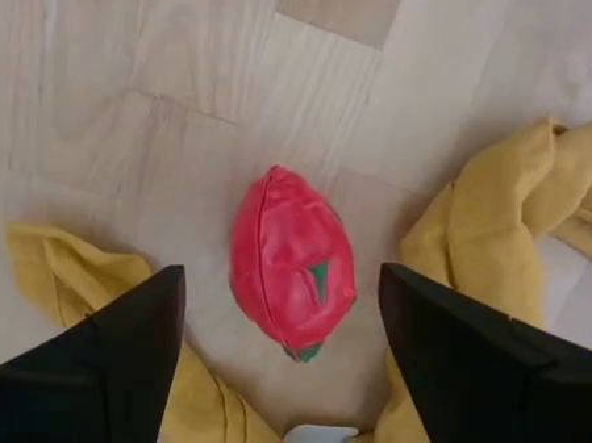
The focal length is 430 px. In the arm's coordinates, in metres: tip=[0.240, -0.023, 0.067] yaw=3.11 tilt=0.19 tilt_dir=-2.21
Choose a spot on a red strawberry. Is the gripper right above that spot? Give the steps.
Red strawberry: at (294, 262)
Going straight down, the gripper lands at: (257, 239)
Gap right in the image ≈ 0.012 m
Gap up in the image ≈ -0.008 m
Image right, in the arm's axes = (cos(yaw), sin(yaw)) = (cos(3.11), sin(3.11)) = (-1.000, 0.032)
Image up, in the arm's axes = (-sin(yaw), cos(yaw)) = (-0.032, -1.000)
Move = gap right · image right + gap up · image up = 0.012 · (-1.000, 0.032) + (-0.008) · (-0.032, -1.000) = (-0.012, 0.008) m
Goal = tip + move = (0.240, -0.023) + (-0.012, 0.008) = (0.228, -0.015) m
Length of the move = √((-0.012)² + 0.008²) = 0.014 m
Lined up (within 0.02 m)? 0.014 < 0.02, so yes
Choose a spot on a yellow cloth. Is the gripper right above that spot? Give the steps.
Yellow cloth: at (534, 220)
Going straight down, the gripper lands at: (257, 239)
Gap right in the image ≈ 0.118 m
Gap up in the image ≈ 0.001 m
Image right, in the arm's axes = (cos(yaw), sin(yaw)) = (cos(3.11), sin(3.11)) = (-1.000, 0.032)
Image up, in the arm's axes = (-sin(yaw), cos(yaw)) = (-0.032, -1.000)
Move = gap right · image right + gap up · image up = 0.118 · (-1.000, 0.032) + 0.001 · (-0.032, -1.000) = (-0.118, 0.003) m
Goal = tip + move = (0.240, -0.023) + (-0.118, 0.003) = (0.122, -0.020) m
Length of the move = √((-0.118)² + 0.003²) = 0.118 m
Lined up (within 0.02 m)? 0.118 ≥ 0.02, so no
